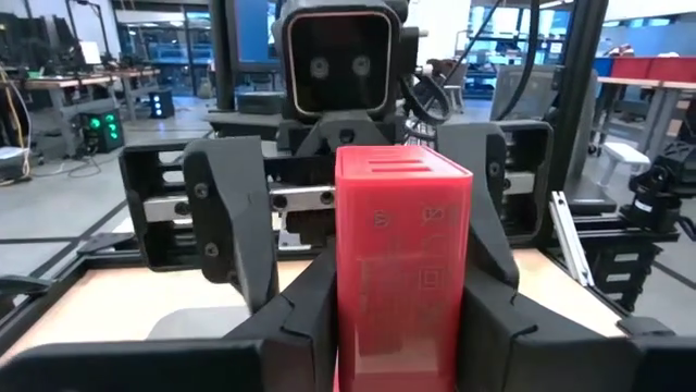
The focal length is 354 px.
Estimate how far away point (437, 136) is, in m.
0.134
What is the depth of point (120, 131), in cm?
413.3
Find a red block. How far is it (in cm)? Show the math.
Pixel: (403, 271)
Endpoints: (336, 268), (464, 268)
Span in the image = 464 − 336 = 128 px
Physical span ≈ 2.6 cm
Depth = focal length × physical span ÷ span in the image = 354 × 2.6 ÷ 128 = 7.2 cm
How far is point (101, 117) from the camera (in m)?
3.892
